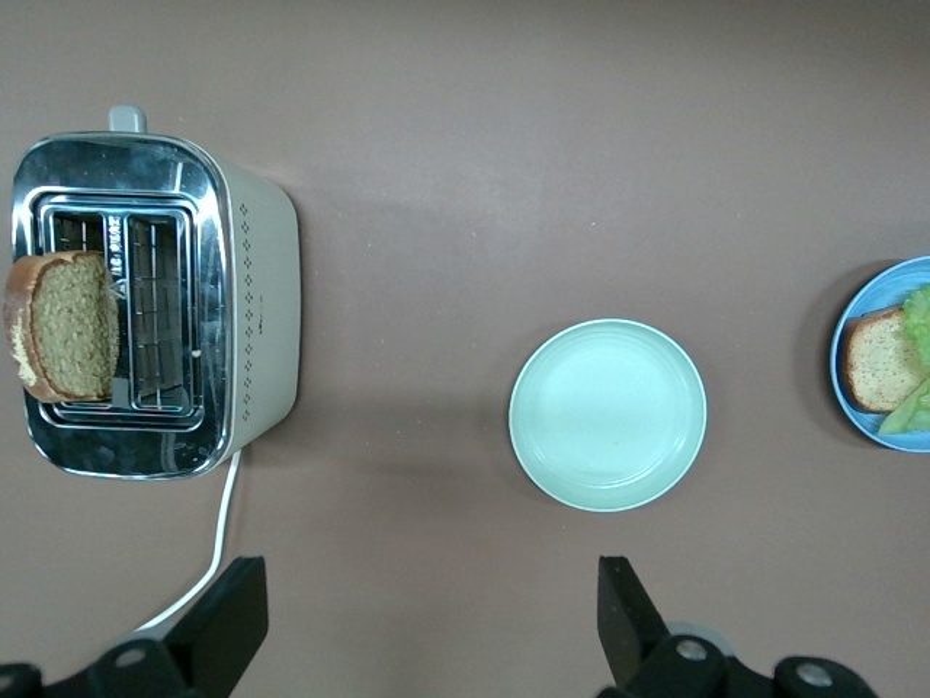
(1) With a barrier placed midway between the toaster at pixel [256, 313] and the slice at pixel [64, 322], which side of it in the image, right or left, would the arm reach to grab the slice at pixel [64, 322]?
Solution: Left.
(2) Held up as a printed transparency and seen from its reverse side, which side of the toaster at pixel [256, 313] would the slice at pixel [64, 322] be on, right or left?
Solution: Right.
